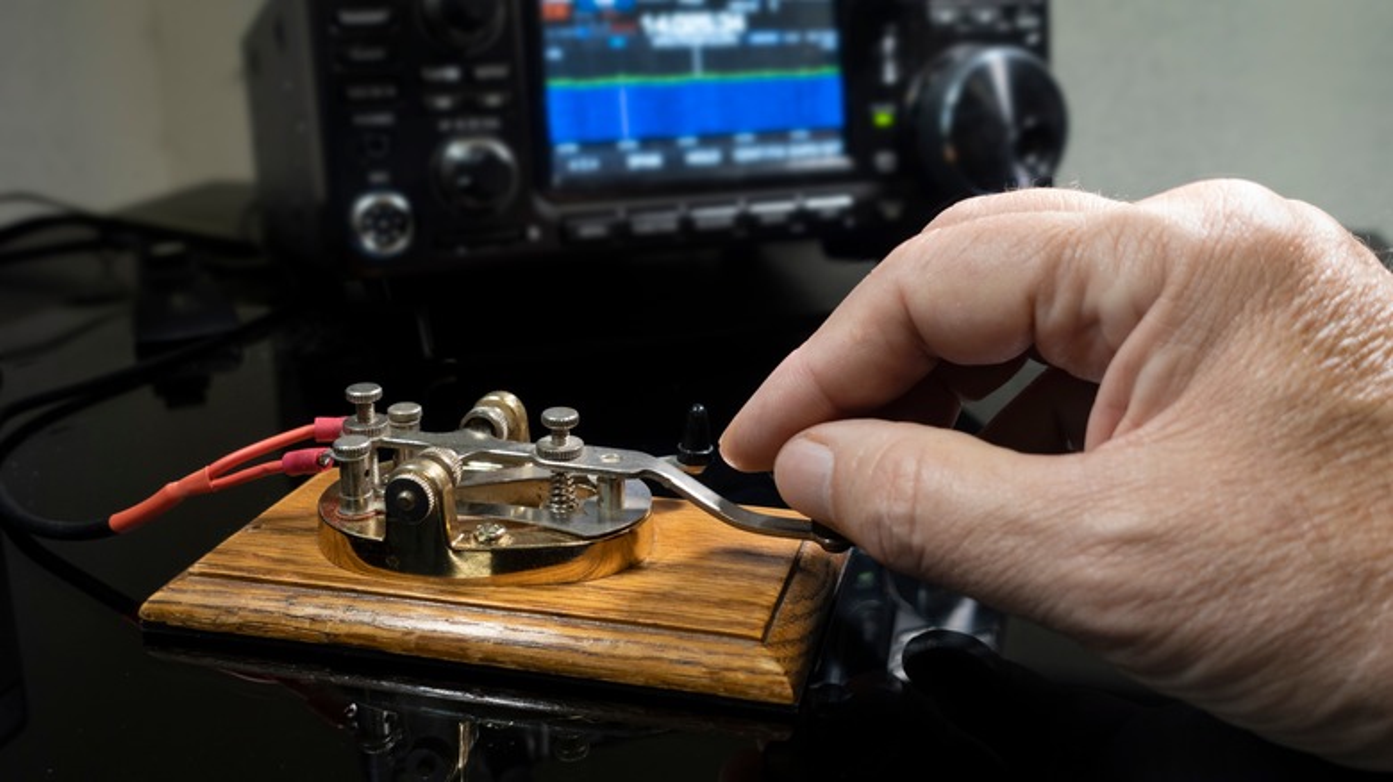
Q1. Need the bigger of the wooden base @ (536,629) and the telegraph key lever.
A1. The wooden base

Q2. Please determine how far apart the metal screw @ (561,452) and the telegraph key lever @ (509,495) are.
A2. Roughly 2.1 cm

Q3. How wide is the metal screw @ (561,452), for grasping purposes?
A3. Roughly 0.9 cm

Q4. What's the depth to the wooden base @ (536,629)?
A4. Roughly 39.5 cm

